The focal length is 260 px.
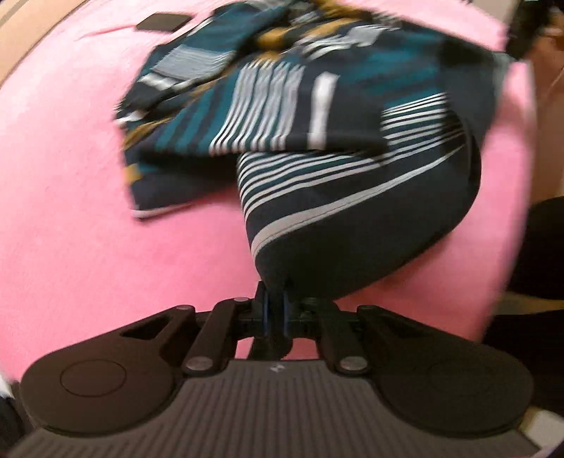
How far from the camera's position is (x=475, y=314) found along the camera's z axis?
8.46 inches

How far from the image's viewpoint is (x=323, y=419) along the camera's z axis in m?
0.04

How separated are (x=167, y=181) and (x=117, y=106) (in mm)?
207

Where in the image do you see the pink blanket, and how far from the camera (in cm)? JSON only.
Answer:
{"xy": [71, 211], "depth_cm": 27.9}

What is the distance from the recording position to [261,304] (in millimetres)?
108

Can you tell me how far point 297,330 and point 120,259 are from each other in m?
0.24

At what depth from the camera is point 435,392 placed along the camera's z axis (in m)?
0.04

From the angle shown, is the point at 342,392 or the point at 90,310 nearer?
the point at 342,392

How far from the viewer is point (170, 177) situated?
0.27m

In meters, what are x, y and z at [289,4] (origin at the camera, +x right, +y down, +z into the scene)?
(0.013, -0.355, 0.299)

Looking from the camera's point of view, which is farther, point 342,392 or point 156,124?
point 156,124

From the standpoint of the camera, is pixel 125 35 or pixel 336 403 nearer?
pixel 336 403

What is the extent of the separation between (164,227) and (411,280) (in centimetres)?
25.5

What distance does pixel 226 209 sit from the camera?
0.26 metres

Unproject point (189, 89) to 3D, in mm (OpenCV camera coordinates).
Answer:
(-121, -187, 298)

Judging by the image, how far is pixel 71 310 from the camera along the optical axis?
239mm

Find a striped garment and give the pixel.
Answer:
(317, 148)

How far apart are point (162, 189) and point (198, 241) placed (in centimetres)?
7.4

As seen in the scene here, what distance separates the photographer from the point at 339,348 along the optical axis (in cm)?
6.7
